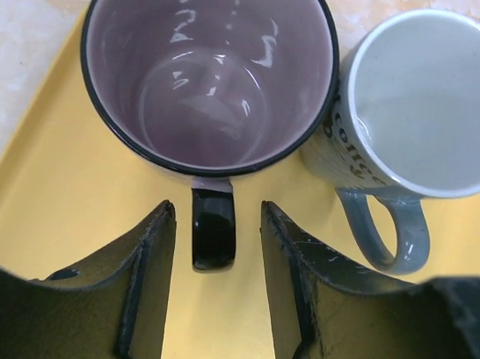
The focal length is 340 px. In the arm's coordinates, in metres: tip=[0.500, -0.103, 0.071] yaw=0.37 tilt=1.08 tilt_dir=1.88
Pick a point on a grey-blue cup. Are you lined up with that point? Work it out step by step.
Grey-blue cup: at (423, 104)
Spot straight below the gripper: (218, 210)
Offset right in the picture ≈ 0.097 m
Offset up in the picture ≈ 0.050 m
Picture right, in the arm's axes = (cos(yaw), sin(yaw)) = (cos(0.37), sin(0.37)) = (0.932, 0.362)
Picture up, in the arm's axes = (-sin(yaw), cos(yaw)) = (-0.362, 0.932)
Move = offset right × picture right + offset up × picture up = 0.097 × (0.932, 0.362) + 0.050 × (-0.362, 0.932) = (0.072, 0.082) m
Target = tip + move = (0.500, -0.103) + (0.072, 0.082) = (0.572, -0.021) m
Distance to move = √(0.072² + 0.082²) = 0.109 m
Lined up (within 0.02 m)? 0.109 ≥ 0.02, so no
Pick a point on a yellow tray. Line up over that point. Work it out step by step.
Yellow tray: at (36, 218)
Spot straight below the gripper: (218, 210)
Offset right in the picture ≈ -0.095 m
Offset up in the picture ≈ -0.002 m
Picture right, in the arm's axes = (cos(yaw), sin(yaw)) = (cos(0.37), sin(0.37)) = (0.932, 0.362)
Picture up, in the arm's axes = (-sin(yaw), cos(yaw)) = (-0.362, 0.932)
Move = offset right × picture right + offset up × picture up = -0.095 × (0.932, 0.362) + (-0.002) × (-0.362, 0.932) = (-0.088, -0.036) m
Target = tip + move = (0.500, -0.103) + (-0.088, -0.036) = (0.412, -0.139) m
Distance to move = √((-0.088)² + (-0.036)²) = 0.095 m
Lined up before moving (within 0.02 m)? 0.095 ≥ 0.02, so no
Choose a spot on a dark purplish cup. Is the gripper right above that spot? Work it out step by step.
Dark purplish cup: at (207, 61)
Spot straight below the gripper: (218, 210)
Offset right in the picture ≈ -0.005 m
Offset up in the picture ≈ 0.078 m
Picture right, in the arm's axes = (cos(yaw), sin(yaw)) = (cos(0.37), sin(0.37)) = (0.932, 0.362)
Picture up, in the arm's axes = (-sin(yaw), cos(yaw)) = (-0.362, 0.932)
Move = offset right × picture right + offset up × picture up = -0.005 × (0.932, 0.362) + 0.078 × (-0.362, 0.932) = (-0.033, 0.071) m
Target = tip + move = (0.500, -0.103) + (-0.033, 0.071) = (0.467, -0.032) m
Distance to move = √((-0.033)² + 0.071²) = 0.078 m
Lined up (within 0.02 m)? 0.078 ≥ 0.02, so no
